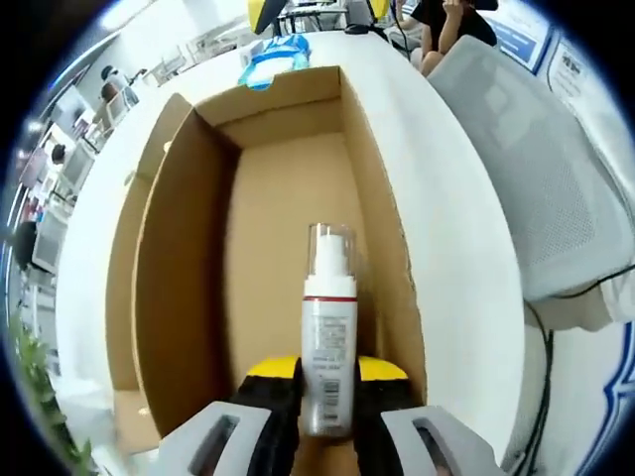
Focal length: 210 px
What's the distance from my viewpoint to the surface at [472, 329]? A rough figure will do. Write numbers in words. -> Fifteen centimetres
So how far away from us is the surface at [400, 100] in this picture? A rough figure will do. Write numbers in words. -> Twenty-four centimetres
Point to a white spray bottle. -> [327, 342]
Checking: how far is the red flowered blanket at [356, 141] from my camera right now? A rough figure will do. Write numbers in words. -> Not in the image
